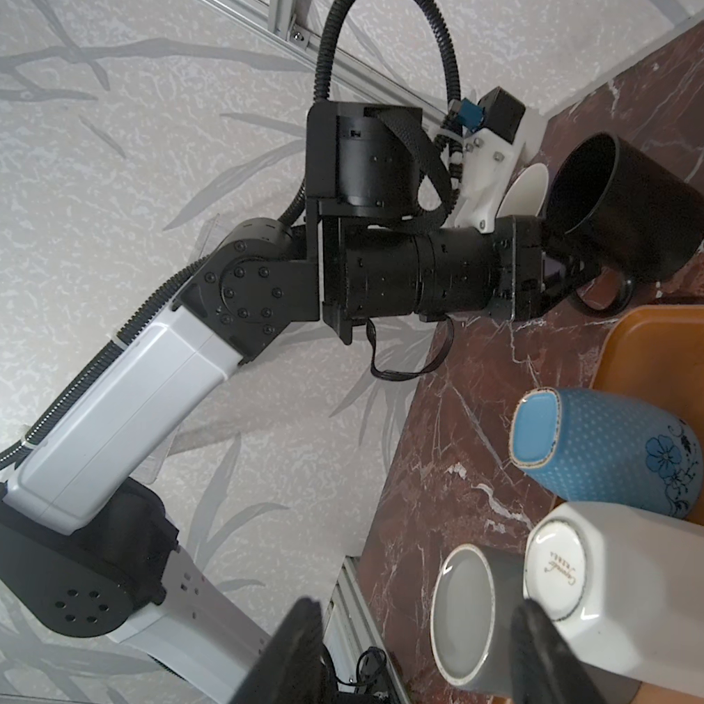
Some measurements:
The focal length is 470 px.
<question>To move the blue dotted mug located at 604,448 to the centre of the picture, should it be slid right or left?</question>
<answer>left</answer>
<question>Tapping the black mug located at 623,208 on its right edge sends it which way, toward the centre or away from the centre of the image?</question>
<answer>toward the centre</answer>
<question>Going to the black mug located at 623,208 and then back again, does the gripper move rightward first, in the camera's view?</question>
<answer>yes</answer>
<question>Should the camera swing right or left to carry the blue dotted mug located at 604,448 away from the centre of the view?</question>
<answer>left</answer>
